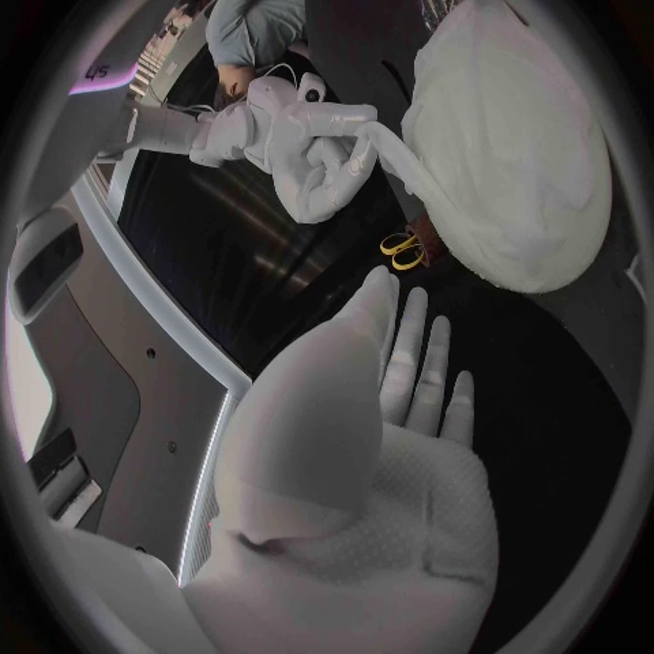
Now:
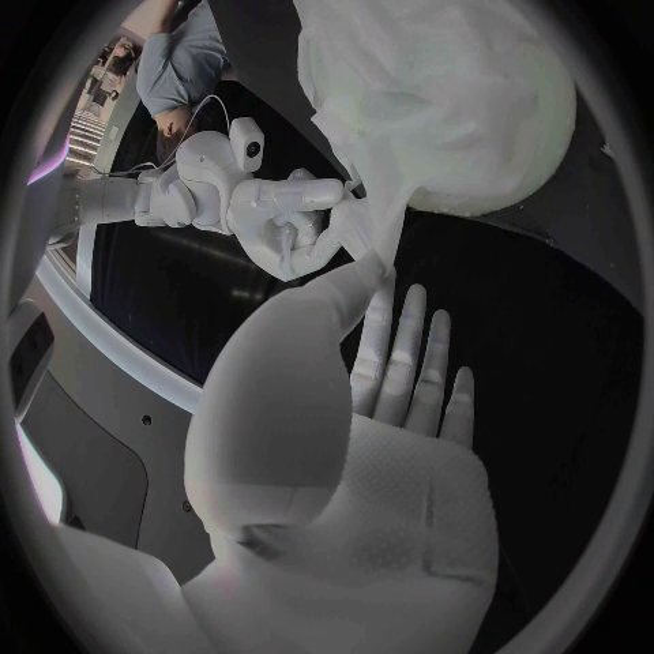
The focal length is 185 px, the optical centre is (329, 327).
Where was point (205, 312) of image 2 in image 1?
[227, 269]
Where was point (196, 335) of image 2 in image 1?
[215, 288]
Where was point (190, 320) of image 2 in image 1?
[211, 272]
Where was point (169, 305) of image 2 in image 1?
[194, 251]
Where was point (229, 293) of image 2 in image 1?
[252, 258]
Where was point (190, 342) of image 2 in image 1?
[207, 292]
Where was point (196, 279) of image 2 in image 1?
[226, 235]
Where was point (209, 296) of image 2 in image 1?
[235, 254]
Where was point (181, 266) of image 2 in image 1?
[214, 218]
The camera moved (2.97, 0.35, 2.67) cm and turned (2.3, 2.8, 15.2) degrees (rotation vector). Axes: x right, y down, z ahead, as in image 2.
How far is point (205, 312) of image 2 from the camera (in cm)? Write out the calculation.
Same point in image 1: (227, 269)
Lens distortion: too large to triangulate
Estimated depth ≈ 107.5 cm
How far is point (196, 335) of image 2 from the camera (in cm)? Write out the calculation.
Same point in image 1: (215, 288)
Lens distortion: too large to triangulate
Estimated depth ≈ 111.9 cm
